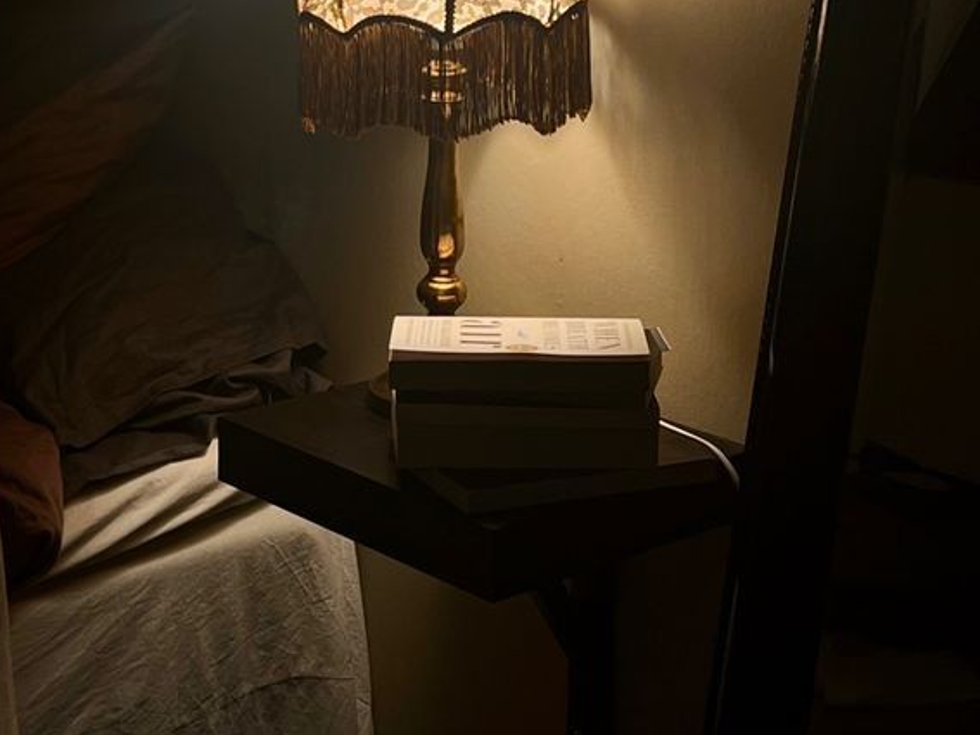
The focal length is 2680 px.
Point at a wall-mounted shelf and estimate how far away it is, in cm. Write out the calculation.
Location: (486, 549)
Opposite edges: (220, 431), (610, 576)
Size in the image = sqrt((610 - 220)**2 + (576 - 431)**2) = 416 px
True size ~ 32.1 cm
Depth = focal length * true size / size in the image = 2680 * 32.1 / 416 = 206.8 cm
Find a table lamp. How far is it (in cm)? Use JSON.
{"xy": [445, 0], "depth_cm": 210.1}
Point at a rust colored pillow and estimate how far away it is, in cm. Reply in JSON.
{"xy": [44, 154], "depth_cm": 243.5}
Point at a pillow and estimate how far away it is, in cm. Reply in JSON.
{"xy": [135, 300], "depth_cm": 237.3}
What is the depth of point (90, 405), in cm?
230.3
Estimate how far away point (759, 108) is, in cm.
217.3
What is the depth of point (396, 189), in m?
2.47
